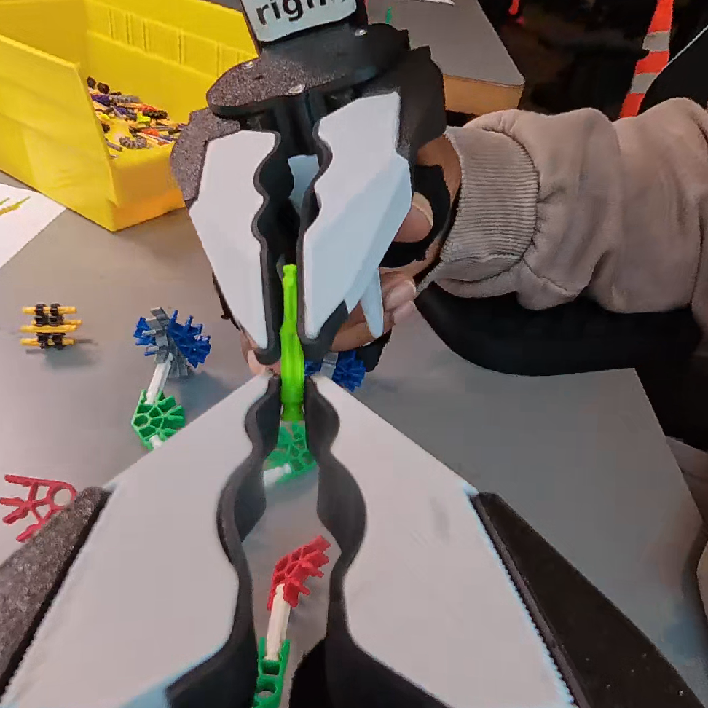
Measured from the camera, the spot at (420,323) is 38.0 centimetres away.
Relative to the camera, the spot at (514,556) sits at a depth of 8.3 centimetres.
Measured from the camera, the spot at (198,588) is 7.3 centimetres away.
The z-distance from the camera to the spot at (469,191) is 31.5 centimetres.
